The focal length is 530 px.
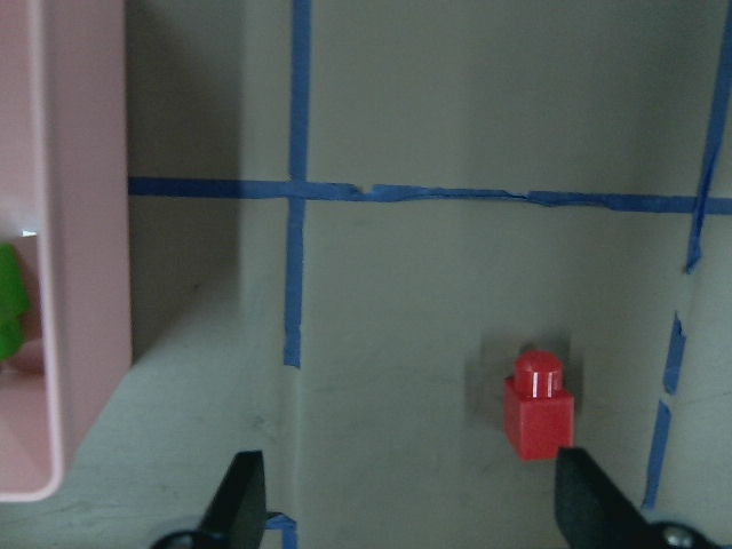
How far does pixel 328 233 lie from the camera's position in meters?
0.30

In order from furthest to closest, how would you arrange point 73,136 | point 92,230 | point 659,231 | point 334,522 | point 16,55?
point 334,522 > point 659,231 > point 16,55 > point 92,230 > point 73,136

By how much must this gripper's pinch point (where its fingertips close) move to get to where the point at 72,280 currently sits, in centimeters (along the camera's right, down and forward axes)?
(-13.1, -5.5, 5.4)

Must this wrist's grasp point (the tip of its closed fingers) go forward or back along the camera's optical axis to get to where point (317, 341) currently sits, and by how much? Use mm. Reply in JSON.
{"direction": "forward", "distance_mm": 155}

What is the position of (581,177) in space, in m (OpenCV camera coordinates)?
(0.121, -0.055, 0.302)

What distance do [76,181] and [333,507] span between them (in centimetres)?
24.6

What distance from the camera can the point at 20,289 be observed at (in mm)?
286

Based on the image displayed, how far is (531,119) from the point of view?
29.3cm

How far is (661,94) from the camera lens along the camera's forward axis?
11.57 inches

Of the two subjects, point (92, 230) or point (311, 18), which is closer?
point (92, 230)

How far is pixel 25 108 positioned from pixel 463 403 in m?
0.29

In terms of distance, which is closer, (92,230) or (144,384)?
(92,230)

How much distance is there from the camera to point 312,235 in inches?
11.82

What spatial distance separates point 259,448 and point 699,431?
0.28 metres

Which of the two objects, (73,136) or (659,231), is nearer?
(73,136)

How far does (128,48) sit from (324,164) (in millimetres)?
115

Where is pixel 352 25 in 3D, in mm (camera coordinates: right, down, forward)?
(-8, -129, 276)

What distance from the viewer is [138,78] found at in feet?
0.90

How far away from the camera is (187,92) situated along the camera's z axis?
0.914ft

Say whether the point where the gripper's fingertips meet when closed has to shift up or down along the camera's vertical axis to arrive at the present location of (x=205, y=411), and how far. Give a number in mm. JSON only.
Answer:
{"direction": "down", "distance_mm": 25}

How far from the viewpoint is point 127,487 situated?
12.98 inches

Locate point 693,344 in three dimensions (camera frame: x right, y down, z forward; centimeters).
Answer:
(20.3, 4.4, 33.1)

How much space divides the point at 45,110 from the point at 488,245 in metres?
0.22

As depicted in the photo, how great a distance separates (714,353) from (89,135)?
1.213ft

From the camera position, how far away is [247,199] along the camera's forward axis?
0.29 meters

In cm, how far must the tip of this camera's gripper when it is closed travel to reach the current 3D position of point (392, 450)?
18.3

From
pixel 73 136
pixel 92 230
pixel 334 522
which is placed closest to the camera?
pixel 73 136
